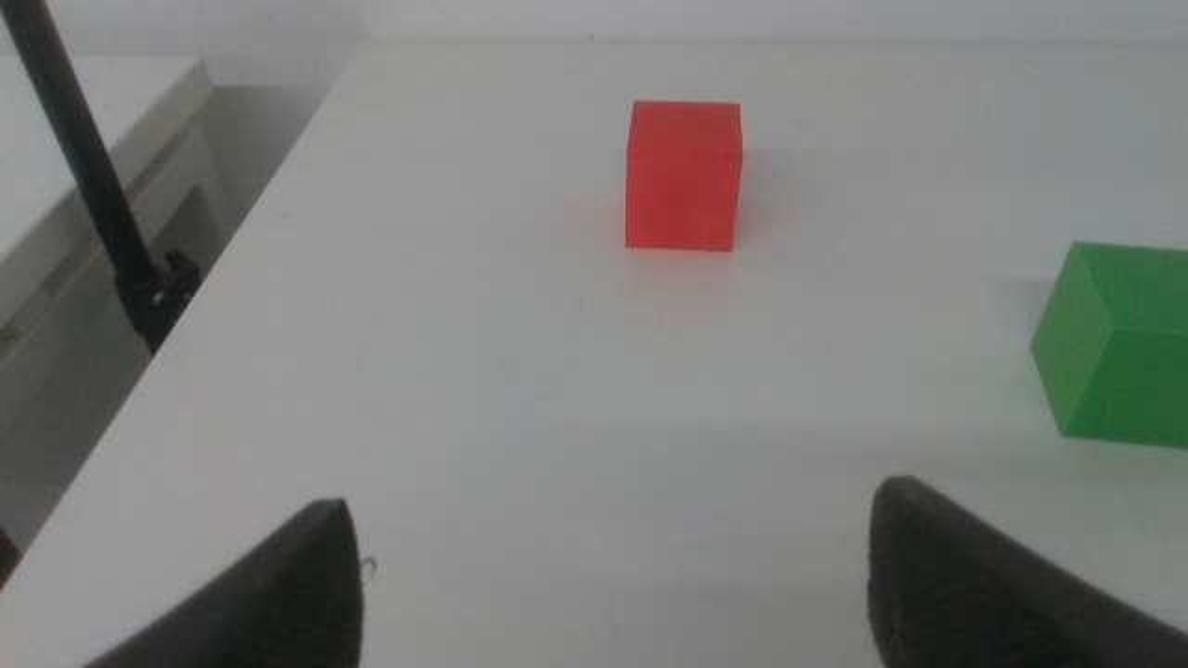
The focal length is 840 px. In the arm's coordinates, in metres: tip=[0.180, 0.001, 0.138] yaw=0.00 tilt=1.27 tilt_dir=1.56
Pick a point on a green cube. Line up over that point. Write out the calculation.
Green cube: at (1118, 344)
Spot straight below the gripper: below the picture
Error right in the picture ≈ 0.169 m
Error up in the picture ≈ 0.138 m
Picture right, in the arm's axes = (cos(yaw), sin(yaw)) = (cos(0.00), sin(0.00)) = (1.000, 0.000)
Picture up, in the arm's axes = (-sin(yaw), cos(yaw)) = (0.000, 1.000)
Move = error right * picture right + error up * picture up = 0.169 * (1.000, 0.000) + 0.138 * (0.000, 1.000) = (0.169, 0.138) m
Goal = tip + move = (0.180, 0.001) + (0.169, 0.138) = (0.349, 0.139) m
Length of the move = sqrt(0.169^2 + 0.138^2) = 0.218 m
Lined up to begin with (within 0.02 m)? 0.218 >= 0.02, so no
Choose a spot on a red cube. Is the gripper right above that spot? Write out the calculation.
Red cube: at (685, 177)
Spot straight below the gripper: below the picture
Error right in the picture ≈ 0.040 m
Error up in the picture ≈ 0.258 m
Picture right, in the arm's axes = (cos(yaw), sin(yaw)) = (cos(0.00), sin(0.00)) = (1.000, 0.000)
Picture up, in the arm's axes = (-sin(yaw), cos(yaw)) = (0.000, 1.000)
Move = error right * picture right + error up * picture up = 0.040 * (1.000, 0.000) + 0.258 * (0.000, 1.000) = (0.040, 0.258) m
Goal = tip + move = (0.180, 0.001) + (0.040, 0.258) = (0.220, 0.259) m
Length of the move = sqrt(0.040^2 + 0.258^2) = 0.261 m
Lined up (within 0.02 m)? 0.261 >= 0.02, so no
